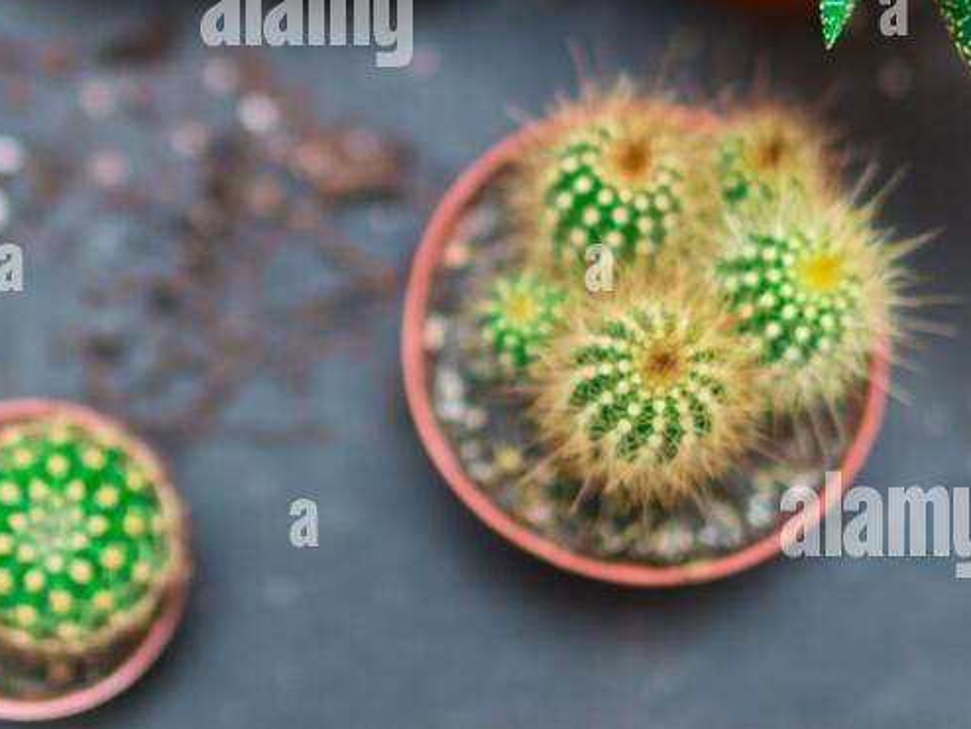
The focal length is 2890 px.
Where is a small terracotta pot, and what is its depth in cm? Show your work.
Position in the image: (519, 529)
Endpoints: (407, 299), (775, 545)
Size in pixels = √((775 - 407)² + (545 - 299)²) = 443 px
Physical size ≈ 7.8 cm
Distance = focal length × physical size / size in pixels = 2890 × 7.8 / 443 = 50.9 cm
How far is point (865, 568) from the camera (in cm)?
52.6
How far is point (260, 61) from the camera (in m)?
0.544
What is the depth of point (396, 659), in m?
0.524
